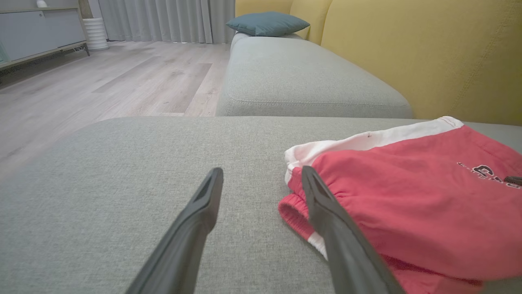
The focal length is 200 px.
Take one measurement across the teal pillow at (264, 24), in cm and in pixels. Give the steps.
Actual size ≈ 65.5 cm
Opposite edges: (226, 24), (309, 24)
Size in pixels = 309 − 226 = 83 px
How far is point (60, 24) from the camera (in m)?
1.820
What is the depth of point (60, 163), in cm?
23.2
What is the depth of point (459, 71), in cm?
46.9
